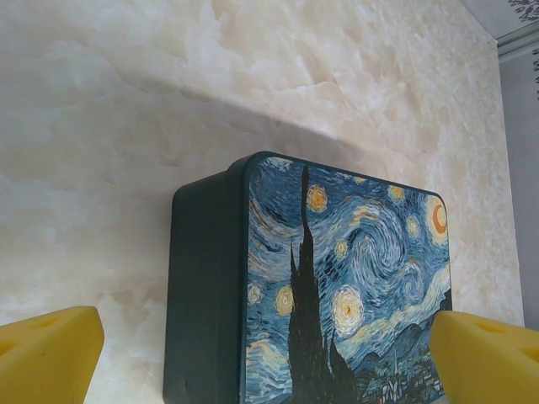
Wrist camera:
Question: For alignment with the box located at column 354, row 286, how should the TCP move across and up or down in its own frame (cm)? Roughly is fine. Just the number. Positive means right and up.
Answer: [4, -3]

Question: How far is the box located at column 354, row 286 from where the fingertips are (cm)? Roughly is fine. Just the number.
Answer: 8

